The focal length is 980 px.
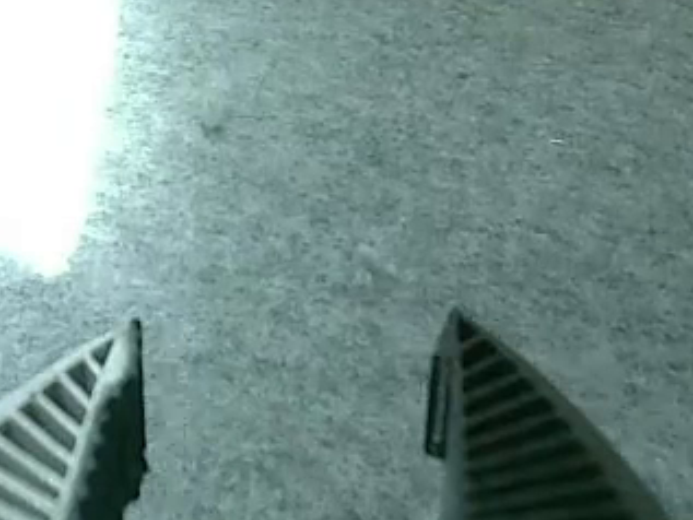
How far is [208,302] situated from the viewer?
0.833 feet

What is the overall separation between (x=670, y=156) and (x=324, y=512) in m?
0.164

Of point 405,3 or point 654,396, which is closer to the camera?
point 654,396

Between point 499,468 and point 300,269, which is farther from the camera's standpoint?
point 300,269

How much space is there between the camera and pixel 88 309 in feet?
0.811

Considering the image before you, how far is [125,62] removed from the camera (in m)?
0.312

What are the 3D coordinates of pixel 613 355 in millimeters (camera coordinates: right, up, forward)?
(67, -24, 260)

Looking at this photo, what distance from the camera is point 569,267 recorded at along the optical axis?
27.8 cm

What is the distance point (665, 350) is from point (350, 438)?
0.087 meters

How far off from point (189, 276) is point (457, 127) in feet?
0.341

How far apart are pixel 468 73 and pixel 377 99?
0.118 feet

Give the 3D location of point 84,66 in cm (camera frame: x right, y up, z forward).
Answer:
(-8.4, 6.2, 30.7)

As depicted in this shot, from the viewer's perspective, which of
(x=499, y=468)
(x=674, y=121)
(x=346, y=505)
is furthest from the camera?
(x=674, y=121)

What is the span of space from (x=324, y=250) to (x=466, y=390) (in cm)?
16.6

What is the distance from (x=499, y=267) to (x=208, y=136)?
9.4 cm

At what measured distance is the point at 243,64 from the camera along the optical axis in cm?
31.9

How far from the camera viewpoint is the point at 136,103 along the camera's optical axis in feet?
0.982

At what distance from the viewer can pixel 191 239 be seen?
26.7 centimetres

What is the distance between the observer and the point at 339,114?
30.9cm

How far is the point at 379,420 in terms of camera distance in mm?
238

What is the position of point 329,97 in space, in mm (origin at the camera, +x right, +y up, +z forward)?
(-5, 52, 313)

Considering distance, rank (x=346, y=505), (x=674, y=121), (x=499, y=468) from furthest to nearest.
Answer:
(x=674, y=121) > (x=346, y=505) > (x=499, y=468)

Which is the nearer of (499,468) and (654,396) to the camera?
(499,468)
